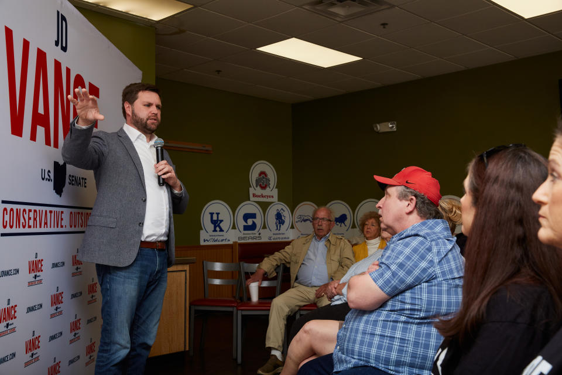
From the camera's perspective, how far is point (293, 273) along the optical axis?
4996mm

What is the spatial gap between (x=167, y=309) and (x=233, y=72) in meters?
3.83

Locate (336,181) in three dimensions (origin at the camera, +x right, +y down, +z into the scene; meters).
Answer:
(0.92, -0.10, 8.45)

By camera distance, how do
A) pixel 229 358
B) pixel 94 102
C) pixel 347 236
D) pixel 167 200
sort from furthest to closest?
pixel 347 236 → pixel 229 358 → pixel 167 200 → pixel 94 102

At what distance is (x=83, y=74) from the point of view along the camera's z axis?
2.93m

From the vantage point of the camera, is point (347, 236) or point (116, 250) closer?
point (116, 250)

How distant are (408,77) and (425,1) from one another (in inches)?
106

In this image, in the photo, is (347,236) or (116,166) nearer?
(116,166)

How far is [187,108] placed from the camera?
7.61 meters

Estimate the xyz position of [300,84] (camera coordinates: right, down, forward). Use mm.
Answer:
(301, -1587, 7773)

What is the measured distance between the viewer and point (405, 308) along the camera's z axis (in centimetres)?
172

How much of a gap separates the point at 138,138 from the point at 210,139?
5.25 meters

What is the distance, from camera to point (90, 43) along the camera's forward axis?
304 centimetres

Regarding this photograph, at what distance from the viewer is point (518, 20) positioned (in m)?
5.23

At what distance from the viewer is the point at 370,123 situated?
26.4 feet

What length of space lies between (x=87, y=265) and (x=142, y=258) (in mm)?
635

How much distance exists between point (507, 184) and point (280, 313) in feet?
11.1

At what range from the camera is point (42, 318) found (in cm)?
238

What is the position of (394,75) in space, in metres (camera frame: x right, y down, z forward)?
(1.63, -1.61, 7.27)

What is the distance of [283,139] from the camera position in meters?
9.01

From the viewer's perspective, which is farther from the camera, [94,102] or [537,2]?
[537,2]

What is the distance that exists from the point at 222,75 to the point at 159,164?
496 centimetres

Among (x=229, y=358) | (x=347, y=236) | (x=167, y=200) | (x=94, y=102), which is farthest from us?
(x=347, y=236)
